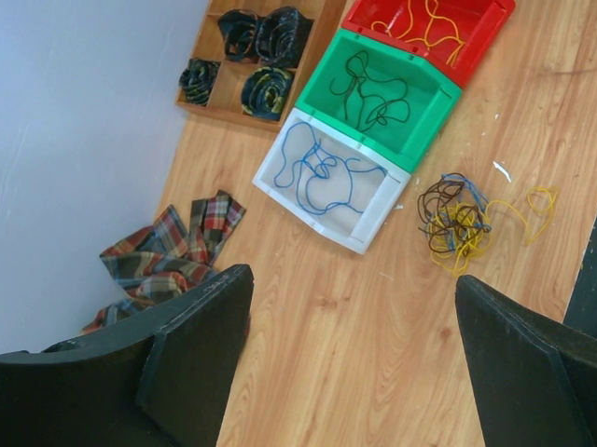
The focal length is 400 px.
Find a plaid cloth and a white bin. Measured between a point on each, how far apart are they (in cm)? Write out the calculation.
Plaid cloth: at (159, 261), depth ≈ 69.4 cm
White bin: at (318, 188), depth ≈ 59.8 cm
Gap across the image ≈ 30.8 cm
Depth gap = 69.4 − 59.8 = 9.6 cm
Straight-line distance = √(gap across the image² + depth gap²) = √(30.8² + 9.6²) = 32.3 cm
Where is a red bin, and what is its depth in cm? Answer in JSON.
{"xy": [444, 30], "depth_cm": 54.5}
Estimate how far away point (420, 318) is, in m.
0.504
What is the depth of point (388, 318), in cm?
52.3
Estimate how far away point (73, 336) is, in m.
0.693
